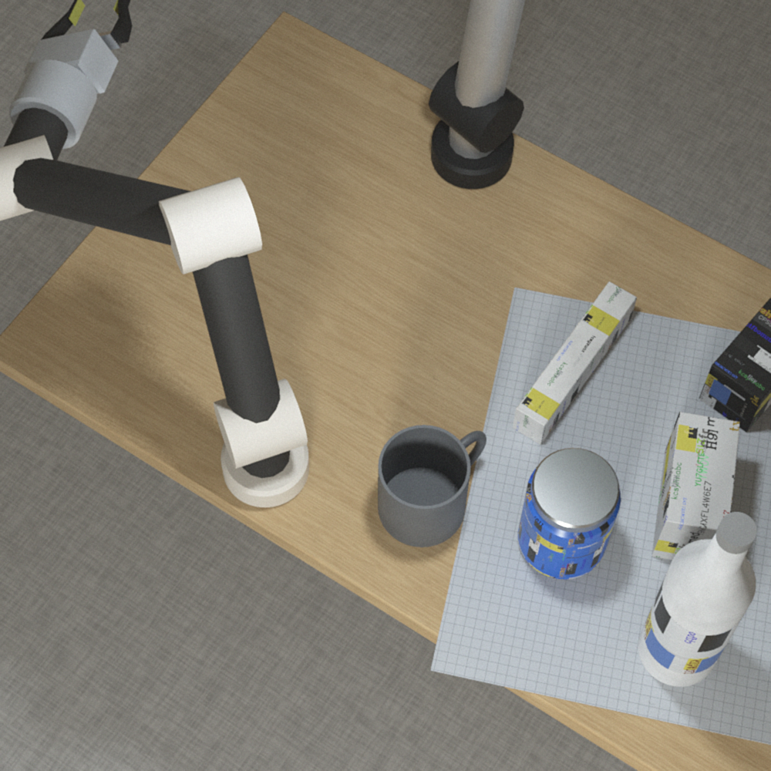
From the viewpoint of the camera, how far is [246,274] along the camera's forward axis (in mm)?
1490

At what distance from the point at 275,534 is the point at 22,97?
49.5 centimetres

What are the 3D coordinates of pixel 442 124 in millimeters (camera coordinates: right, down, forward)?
(64, -290, 1863)

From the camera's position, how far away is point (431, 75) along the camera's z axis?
276.4 cm

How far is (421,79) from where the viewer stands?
2.761 m

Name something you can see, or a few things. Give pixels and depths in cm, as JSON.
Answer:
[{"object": "box", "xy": [574, 363], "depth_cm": 171.3}, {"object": "jar", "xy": [568, 513], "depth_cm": 154.5}]

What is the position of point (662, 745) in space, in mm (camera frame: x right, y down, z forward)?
(261, 339, 1579)

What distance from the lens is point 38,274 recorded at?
8.473 ft

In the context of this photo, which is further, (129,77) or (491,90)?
(129,77)

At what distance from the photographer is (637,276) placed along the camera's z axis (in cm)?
181.6

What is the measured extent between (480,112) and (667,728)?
656mm

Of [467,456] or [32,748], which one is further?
[32,748]

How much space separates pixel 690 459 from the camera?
5.296 feet

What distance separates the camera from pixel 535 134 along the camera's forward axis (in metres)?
2.711

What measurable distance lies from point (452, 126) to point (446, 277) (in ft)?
0.530

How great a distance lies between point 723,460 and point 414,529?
0.305 m

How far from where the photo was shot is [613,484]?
1559 mm

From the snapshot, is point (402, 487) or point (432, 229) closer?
point (402, 487)
